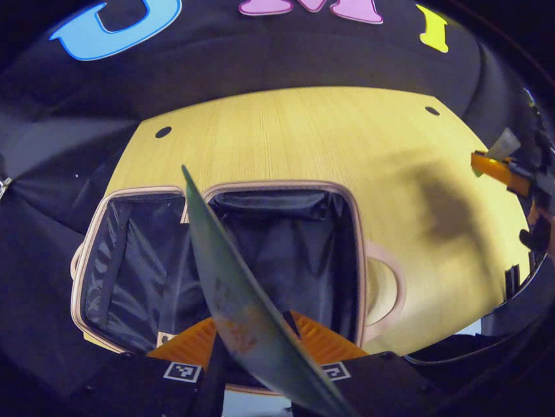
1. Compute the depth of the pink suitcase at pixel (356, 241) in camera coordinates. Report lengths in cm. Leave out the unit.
23.2
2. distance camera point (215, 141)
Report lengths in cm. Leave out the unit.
46.0
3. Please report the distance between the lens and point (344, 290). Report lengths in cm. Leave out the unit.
22.4
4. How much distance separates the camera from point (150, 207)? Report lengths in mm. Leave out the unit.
299
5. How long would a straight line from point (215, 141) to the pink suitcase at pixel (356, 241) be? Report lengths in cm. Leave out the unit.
40.0
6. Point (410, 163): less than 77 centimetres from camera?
yes
